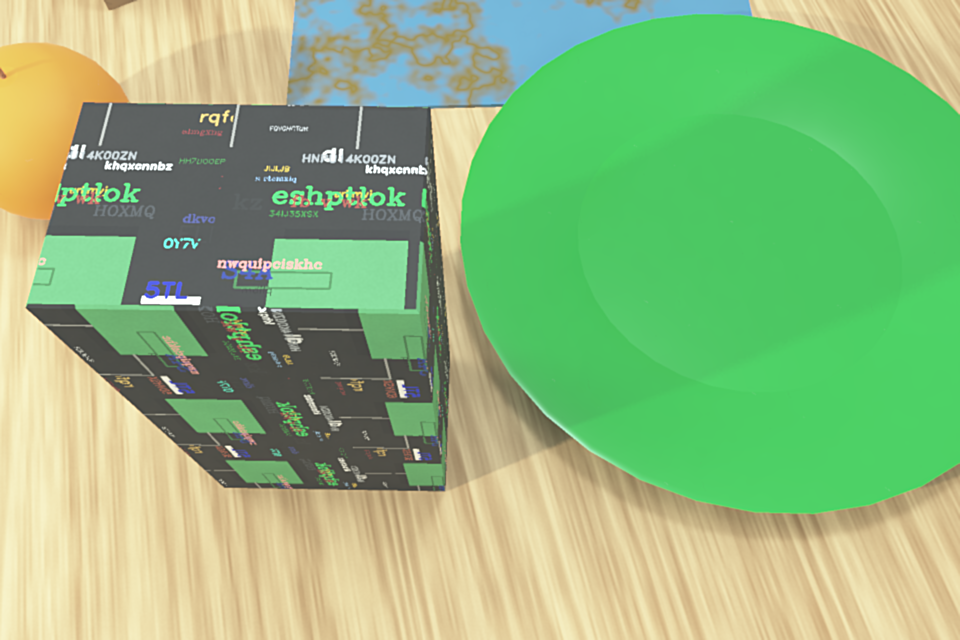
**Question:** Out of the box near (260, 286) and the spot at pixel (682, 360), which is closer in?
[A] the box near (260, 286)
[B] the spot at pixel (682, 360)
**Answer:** A

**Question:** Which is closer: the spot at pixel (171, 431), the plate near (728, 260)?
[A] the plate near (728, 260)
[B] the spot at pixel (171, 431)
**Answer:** B

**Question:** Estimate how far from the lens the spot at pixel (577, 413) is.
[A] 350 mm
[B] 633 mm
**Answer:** A

